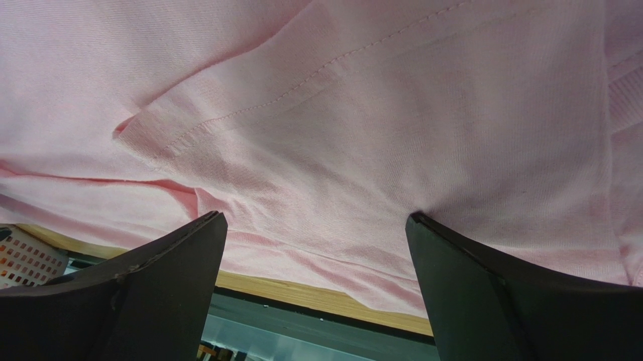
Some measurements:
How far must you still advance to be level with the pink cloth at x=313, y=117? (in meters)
0.009 m
